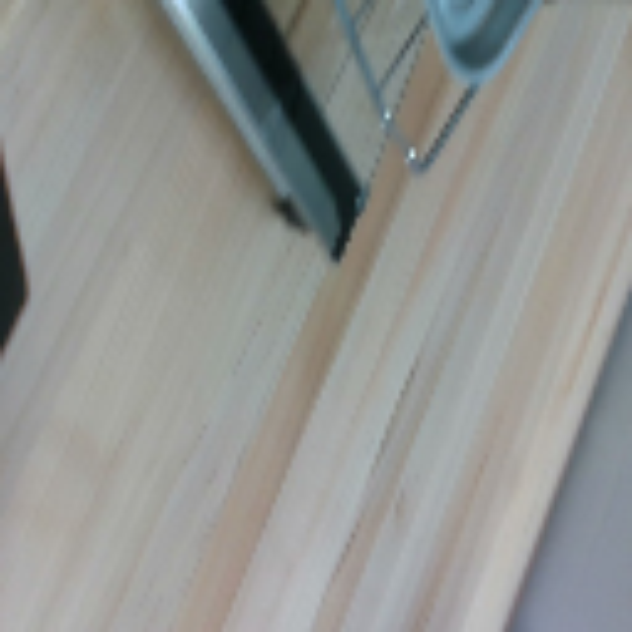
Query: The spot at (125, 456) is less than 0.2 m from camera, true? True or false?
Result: False
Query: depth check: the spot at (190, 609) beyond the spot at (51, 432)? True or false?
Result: True
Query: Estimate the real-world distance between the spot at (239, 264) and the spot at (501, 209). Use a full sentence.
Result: The straight-line distance between the spot at (239, 264) and the spot at (501, 209) is 0.222 m.
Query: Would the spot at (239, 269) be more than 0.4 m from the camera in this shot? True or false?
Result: False
